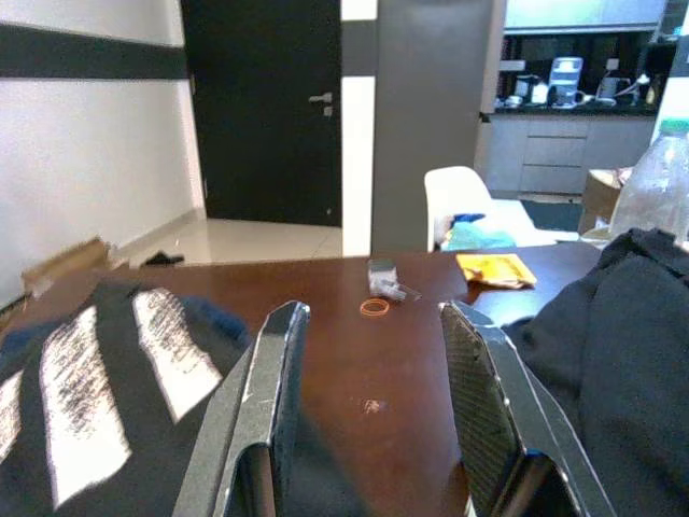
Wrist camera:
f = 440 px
Question: Out of the spot at <538, 252> and the spot at <486, 362>, which one is the farther away?
Answer: spot at <538, 252>

Question: Of the spot at <618, 389> and the spot at <445, 324>, is the latter farther from the camera? True or false?
Answer: false

Question: Compare the depth of the spot at <516, 383> and the spot at <437, 499>. Which is farther?
Answer: spot at <437, 499>

Question: What's the z-distance of the spot at <468, 372> from the camera? I need it in centimetres. Leave out the unit.
Answer: 9.1

Question: How far would I have to move to get from the spot at <618, 389> to the spot at <468, 372> in a straight line? I need it in centimetres. Leave out the unit.
Answer: 20.1

